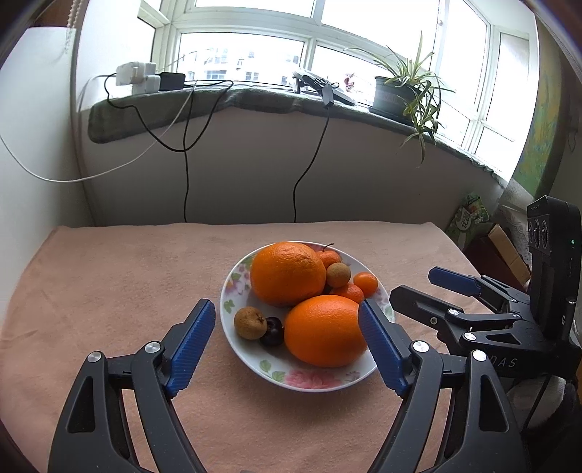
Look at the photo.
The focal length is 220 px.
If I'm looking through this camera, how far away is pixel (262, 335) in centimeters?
About 17.4 centimeters.
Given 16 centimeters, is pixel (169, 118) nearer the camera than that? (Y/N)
N.
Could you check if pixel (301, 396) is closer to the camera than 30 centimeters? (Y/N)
Y.
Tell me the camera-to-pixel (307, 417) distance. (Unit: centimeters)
About 14.5 centimeters.
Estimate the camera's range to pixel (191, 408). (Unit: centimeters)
About 13.6 centimeters.
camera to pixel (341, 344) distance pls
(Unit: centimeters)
About 15.3 centimeters.
